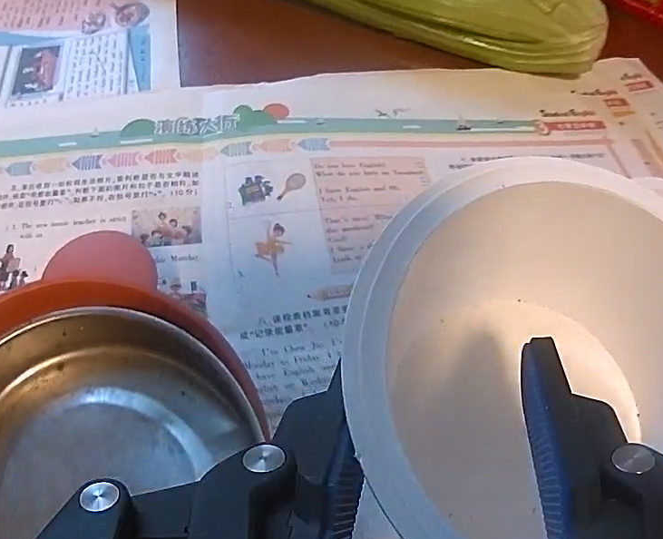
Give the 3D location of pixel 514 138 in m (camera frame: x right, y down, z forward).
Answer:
(0.108, -0.078, 0.314)

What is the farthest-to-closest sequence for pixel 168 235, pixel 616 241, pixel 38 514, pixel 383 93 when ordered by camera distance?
pixel 383 93
pixel 168 235
pixel 38 514
pixel 616 241

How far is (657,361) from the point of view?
13.7 centimetres

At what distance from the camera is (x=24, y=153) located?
26.6 cm

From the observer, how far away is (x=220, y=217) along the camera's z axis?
26.1 centimetres

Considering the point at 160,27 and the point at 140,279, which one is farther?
the point at 160,27

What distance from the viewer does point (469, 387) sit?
0.471 feet

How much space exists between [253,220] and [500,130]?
0.16 meters

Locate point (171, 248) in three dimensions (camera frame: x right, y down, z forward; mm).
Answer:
(-74, -8, 251)

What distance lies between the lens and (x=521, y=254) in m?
0.14

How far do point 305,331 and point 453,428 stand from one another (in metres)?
0.11

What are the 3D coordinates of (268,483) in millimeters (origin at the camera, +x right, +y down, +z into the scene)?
(-11, 32, 81)

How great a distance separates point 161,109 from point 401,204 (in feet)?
0.47

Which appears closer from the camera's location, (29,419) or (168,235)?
(29,419)

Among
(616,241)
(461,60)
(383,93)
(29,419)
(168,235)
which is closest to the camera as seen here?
(616,241)

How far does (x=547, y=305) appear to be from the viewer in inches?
6.06

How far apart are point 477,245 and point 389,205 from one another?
143 millimetres

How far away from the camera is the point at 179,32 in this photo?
1.091 ft

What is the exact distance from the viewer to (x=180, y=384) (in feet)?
0.64

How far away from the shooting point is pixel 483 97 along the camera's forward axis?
331 mm

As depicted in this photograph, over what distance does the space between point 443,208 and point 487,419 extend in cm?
6.1

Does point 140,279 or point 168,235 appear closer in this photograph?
point 140,279

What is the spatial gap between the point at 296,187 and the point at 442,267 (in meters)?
0.15
